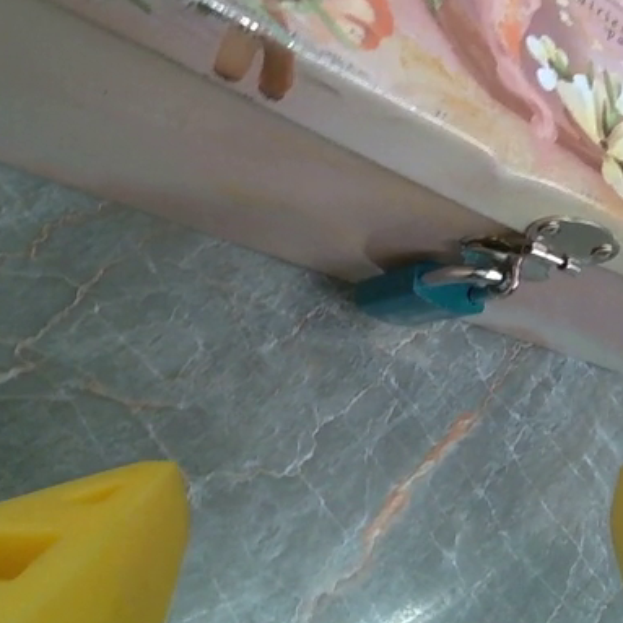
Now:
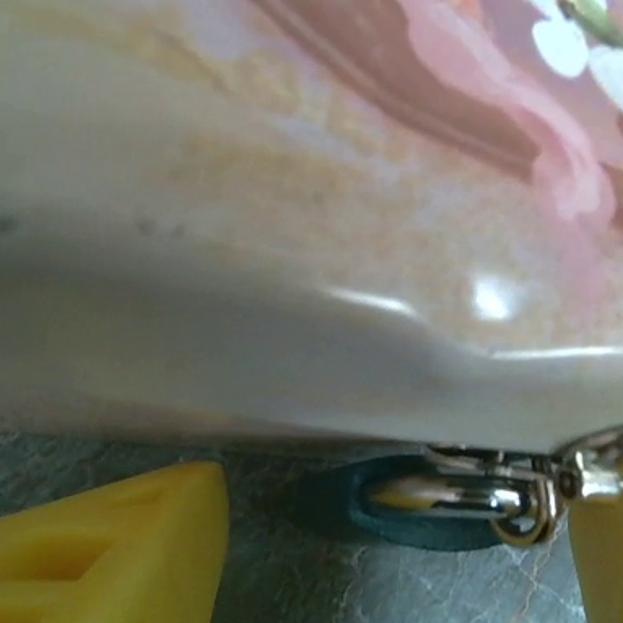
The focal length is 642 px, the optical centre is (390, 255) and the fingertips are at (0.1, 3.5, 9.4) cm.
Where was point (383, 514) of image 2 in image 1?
[431, 286]
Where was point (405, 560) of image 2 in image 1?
[421, 358]
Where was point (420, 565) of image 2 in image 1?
[428, 364]
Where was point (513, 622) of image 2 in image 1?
[477, 410]
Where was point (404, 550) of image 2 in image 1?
[424, 344]
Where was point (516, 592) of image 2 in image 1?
[480, 395]
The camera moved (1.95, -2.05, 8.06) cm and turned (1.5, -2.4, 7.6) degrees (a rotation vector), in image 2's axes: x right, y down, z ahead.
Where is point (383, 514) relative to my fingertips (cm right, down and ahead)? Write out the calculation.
Match in image 1: (431, 286)
Lens distortion: small
Corrected for the turn = (431, 286) rotated by (-1.5, 2.4, -7.6) degrees = (463, 295)
Disparity in y = 295 - 514 = -219 px
Pixels from centre = 295 - 255 = 40 px
Depth = (focal length · move down - pixels from centre · move ahead) / disparity = (642 · (-2.05) - 40 · 8.06) / (-219) = (-1316.1 - 322.4) / (-219) = -1638.5 / (-219) = 7.5 cm
Right of the camera = (x - centre x) · depth / focal length = (383 - 390) · 7.5 / 642 = -0.1 cm
Down from the camera = (y - centre y) · depth / focal length = (514 - 255) · 7.5 / 642 = 3.0 cm
From the fingertips = (right, down, depth) - fingertips = (-0.1, 3.0, 7.5) - (0.1, 3.5, 9.4) = (-0.2, -0.5, -1.9) cm
Between the fingers? maybe
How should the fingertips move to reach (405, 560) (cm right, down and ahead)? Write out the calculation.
Match in image 1: (421, 358)
Lens distortion: small
Corrected for the turn = (421, 358) rotated by (-1.5, 2.4, -7.6) degrees = (463, 369)
Disparity in y = 369 - 560 = -191 px
Pixels from centre = 369 - 255 = 114 px
Depth = (focal length · move down - pixels from centre · move ahead) / disparity = (642 · (-2.05) - 114 · 8.06) / (-191) = (-1316.1 - 918.84) / (-191) = -2234.94 / (-191) = 11.7 cm
Right of the camera = (x - centre x) · depth / focal length = (405 - 390) · 11.7 / 642 = 0.3 cm
Down from the camera = (y - centre y) · depth / focal length = (560 - 255) · 11.7 / 642 = 5.6 cm
From the fingertips = (right, down, depth) - fingertips = (0.3, 5.6, 11.7) - (0.1, 3.5, 9.4) = (0.2, 2.1, 2.3) cm
Between the fingers? no
